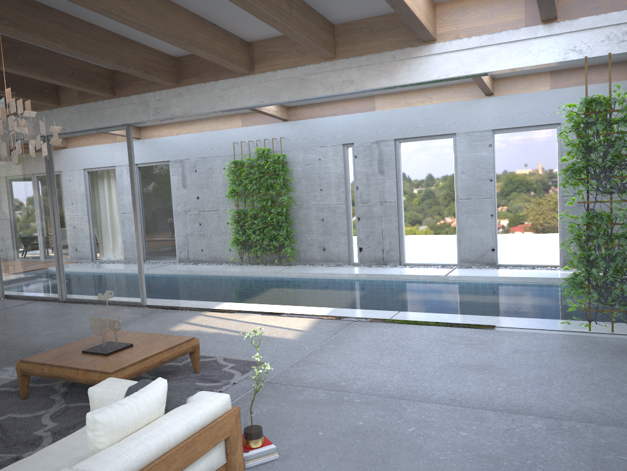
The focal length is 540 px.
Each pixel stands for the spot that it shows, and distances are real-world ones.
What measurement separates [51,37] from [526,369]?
564 centimetres

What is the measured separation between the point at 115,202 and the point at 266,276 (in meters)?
3.56

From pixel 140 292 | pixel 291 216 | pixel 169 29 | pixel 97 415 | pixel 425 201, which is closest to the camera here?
pixel 97 415

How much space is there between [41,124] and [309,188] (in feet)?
25.3

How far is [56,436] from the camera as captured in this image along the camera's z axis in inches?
150

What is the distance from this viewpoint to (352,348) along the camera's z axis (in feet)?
18.1

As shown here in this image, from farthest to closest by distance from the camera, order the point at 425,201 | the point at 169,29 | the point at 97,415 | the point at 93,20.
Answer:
the point at 425,201 > the point at 93,20 > the point at 169,29 > the point at 97,415

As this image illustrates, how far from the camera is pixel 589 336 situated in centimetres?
545

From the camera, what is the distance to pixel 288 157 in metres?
11.6

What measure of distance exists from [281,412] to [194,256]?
939cm

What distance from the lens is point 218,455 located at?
117 inches

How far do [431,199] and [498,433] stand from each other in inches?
285

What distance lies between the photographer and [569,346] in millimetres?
5198

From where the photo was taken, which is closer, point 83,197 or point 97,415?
point 97,415

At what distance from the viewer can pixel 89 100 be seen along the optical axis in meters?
8.15

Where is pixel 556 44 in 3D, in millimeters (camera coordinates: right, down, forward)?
(2378, -1868, 5318)

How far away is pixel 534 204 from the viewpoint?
9.60m

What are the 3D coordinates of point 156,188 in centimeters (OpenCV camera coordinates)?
(-388, -116, 1342)

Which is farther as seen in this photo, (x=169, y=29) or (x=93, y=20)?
(x=93, y=20)

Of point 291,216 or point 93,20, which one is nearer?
point 93,20

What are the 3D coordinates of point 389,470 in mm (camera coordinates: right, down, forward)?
(437, 1356, 3136)

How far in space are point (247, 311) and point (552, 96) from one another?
6.27 meters

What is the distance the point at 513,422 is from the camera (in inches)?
144
